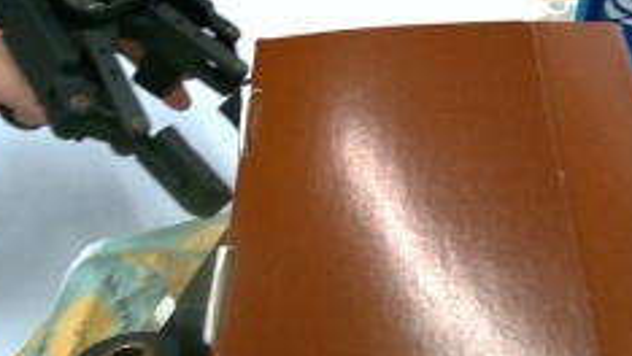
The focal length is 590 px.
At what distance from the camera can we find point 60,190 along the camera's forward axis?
0.448m

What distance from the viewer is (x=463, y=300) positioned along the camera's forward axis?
70mm

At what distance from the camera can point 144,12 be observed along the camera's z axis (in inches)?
11.14

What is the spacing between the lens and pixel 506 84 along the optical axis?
0.303ft

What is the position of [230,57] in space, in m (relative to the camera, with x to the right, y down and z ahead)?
(-0.039, -0.057, 0.295)

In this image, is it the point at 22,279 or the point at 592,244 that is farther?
the point at 22,279

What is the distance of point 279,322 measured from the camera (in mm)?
73

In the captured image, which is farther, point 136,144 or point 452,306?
point 136,144

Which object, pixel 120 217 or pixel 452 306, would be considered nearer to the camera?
pixel 452 306

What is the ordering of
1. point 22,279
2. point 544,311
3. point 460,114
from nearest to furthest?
1. point 544,311
2. point 460,114
3. point 22,279

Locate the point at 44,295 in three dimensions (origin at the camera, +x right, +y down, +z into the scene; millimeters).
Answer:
(-170, 76, 394)

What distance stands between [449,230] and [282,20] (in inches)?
18.36

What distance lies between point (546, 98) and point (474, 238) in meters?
0.029

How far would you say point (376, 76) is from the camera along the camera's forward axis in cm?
9.8

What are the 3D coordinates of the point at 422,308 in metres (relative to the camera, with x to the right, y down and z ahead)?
(0.013, 0.016, 0.071)

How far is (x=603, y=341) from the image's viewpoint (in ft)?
0.210

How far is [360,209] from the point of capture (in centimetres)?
8.2

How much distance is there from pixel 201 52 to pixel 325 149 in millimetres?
216

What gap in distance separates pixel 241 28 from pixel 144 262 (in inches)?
10.59

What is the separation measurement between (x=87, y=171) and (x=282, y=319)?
413 mm

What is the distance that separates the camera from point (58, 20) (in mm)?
254

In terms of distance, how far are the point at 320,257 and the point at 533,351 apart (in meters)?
0.030

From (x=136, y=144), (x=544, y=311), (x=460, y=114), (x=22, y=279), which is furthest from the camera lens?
(x=22, y=279)
